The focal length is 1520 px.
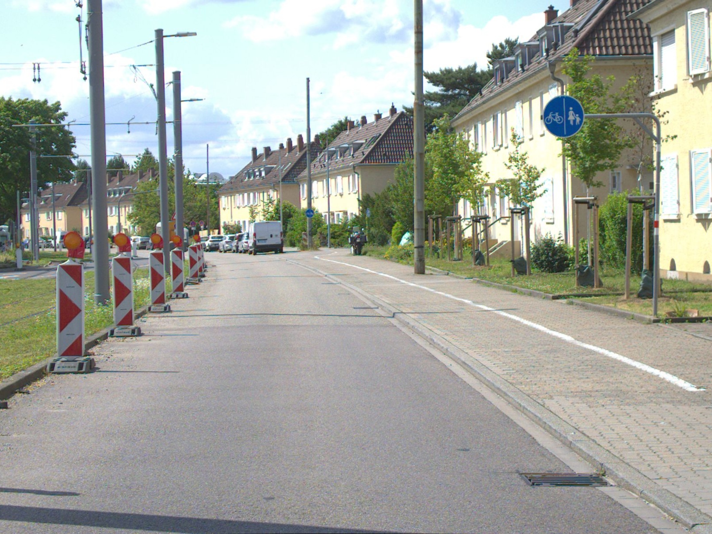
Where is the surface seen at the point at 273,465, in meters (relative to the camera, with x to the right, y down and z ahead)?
(-0.55, 1.30, 10.02)

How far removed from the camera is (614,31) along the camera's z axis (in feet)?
153

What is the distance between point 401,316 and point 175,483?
17.3 metres

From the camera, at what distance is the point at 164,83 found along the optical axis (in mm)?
51760

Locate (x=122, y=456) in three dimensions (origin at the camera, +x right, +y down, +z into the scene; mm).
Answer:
(-1591, 1286, 10389)

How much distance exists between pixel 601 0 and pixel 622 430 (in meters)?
48.2

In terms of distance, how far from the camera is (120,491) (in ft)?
29.6

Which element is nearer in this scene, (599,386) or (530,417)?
(530,417)

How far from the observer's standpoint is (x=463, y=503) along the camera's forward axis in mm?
8599

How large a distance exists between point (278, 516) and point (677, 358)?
9.13 m

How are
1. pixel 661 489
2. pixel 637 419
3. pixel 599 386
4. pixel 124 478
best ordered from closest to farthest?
pixel 661 489
pixel 124 478
pixel 637 419
pixel 599 386

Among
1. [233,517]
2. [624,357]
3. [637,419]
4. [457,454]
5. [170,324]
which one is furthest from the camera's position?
[170,324]

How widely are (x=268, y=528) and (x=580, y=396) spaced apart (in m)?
6.15

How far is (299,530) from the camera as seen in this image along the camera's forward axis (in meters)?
7.74

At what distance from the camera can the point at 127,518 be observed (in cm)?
814

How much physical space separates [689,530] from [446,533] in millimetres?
1234

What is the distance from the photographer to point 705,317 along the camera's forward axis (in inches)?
843

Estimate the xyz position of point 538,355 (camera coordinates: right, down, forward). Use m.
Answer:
(2.04, 0.98, 17.09)

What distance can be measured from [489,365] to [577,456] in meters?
5.51

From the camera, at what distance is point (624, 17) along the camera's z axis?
4704cm

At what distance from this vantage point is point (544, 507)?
8.45m

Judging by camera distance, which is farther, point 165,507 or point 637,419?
point 637,419

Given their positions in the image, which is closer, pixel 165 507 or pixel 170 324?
pixel 165 507
